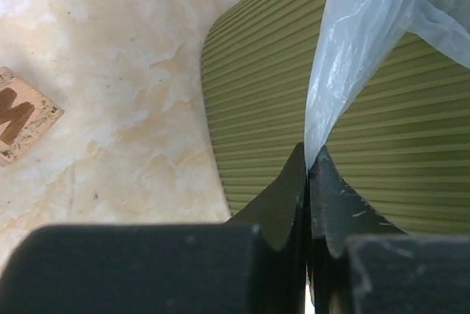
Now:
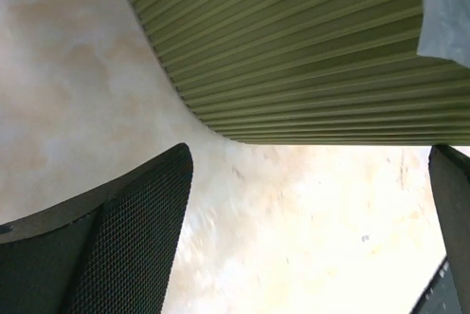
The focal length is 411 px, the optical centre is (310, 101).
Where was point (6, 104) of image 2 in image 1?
[110, 201]
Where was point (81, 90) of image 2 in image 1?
[157, 189]
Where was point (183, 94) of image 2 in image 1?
[226, 189]
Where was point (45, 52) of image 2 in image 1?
[136, 163]
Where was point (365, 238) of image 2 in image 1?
hidden
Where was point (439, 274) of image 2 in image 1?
out of view
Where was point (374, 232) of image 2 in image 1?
hidden
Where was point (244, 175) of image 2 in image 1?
hidden
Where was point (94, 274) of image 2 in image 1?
on the gripper
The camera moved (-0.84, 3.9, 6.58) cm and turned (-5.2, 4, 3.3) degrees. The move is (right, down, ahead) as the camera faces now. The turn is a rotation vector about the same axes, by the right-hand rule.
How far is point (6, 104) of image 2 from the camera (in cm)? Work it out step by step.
Same point in image 1: (110, 201)
Lens distortion: too large to triangulate
Depth by eye ≈ 14.7 cm
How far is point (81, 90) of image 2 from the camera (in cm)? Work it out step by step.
Same point in image 1: (157, 189)
Lens distortion: small
With the camera's turn undone = (157, 189) rotated by (5.2, -4, -3.3) degrees = (131, 162)
Disparity in y = 162 - 90 = 72 px
Pixels from centre = 162 - 101 = 61 px
Depth = (focal length × move down - pixels from centre × move ahead) / disparity = (411 × 3.9 - 61 × 6.58) / 72 = (1602.9 - 401.38) / 72 = 1201.52 / 72 = 16.7 cm
